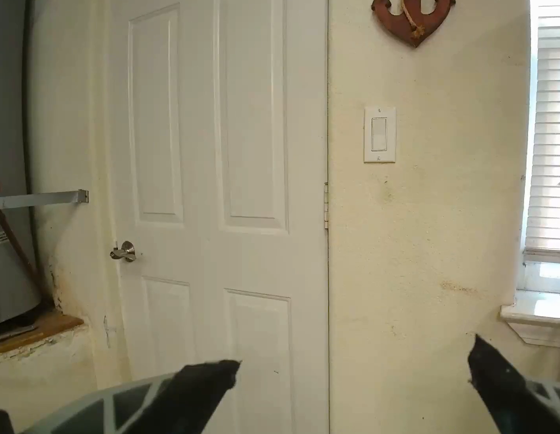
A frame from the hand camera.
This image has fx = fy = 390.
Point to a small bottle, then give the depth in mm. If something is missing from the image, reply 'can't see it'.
can't see it
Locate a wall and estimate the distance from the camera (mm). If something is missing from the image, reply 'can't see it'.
(353,367), 864 mm
